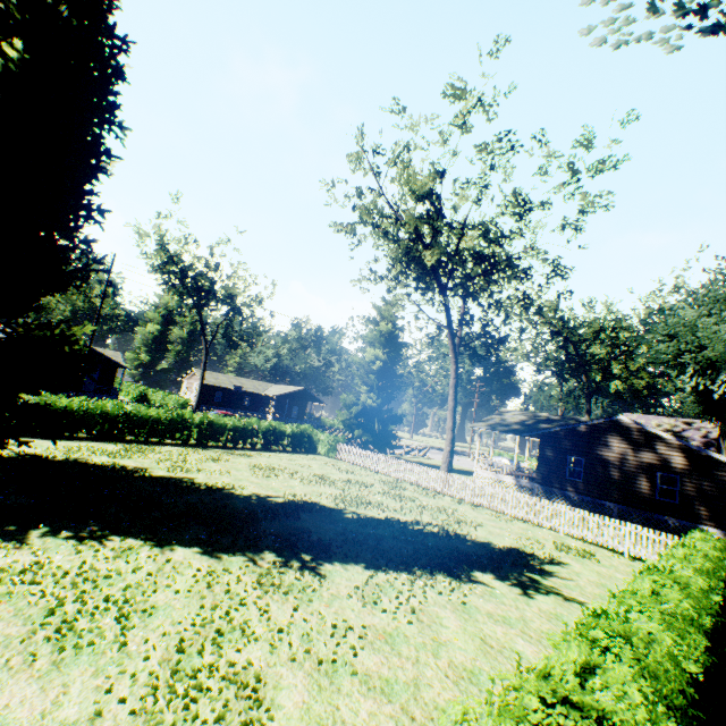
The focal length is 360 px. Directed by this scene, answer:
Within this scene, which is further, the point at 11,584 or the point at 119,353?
the point at 119,353

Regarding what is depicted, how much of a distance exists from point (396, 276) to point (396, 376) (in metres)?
11.5

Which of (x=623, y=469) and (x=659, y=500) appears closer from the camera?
(x=659, y=500)

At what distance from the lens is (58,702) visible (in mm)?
4387

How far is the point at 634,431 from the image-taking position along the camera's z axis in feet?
76.8

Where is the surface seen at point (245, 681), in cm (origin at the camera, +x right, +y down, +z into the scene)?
(-168, 456, 520)

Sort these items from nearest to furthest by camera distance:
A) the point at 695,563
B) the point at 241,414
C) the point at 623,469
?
the point at 695,563 → the point at 623,469 → the point at 241,414

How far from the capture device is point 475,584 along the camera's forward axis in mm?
9852

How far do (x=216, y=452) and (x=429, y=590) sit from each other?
17523 mm

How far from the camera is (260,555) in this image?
9.39 m

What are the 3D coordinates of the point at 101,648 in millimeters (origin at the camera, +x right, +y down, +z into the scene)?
(-3858, 4209, 5355)

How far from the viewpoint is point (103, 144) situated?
14.0 m

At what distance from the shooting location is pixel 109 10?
1387 centimetres

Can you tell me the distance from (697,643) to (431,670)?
12.9 ft

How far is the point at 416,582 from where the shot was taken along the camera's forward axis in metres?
9.37

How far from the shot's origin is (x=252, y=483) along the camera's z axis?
16750 millimetres

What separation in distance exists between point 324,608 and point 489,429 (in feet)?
82.2

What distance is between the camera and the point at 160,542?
912 cm

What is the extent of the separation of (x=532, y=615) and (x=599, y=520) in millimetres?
9800

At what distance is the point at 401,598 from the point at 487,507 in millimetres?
13864

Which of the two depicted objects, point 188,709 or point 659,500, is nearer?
point 188,709

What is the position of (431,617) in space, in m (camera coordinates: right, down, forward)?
(1.47, 5.46, 7.78)

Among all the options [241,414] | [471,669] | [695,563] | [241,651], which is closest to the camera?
[241,651]
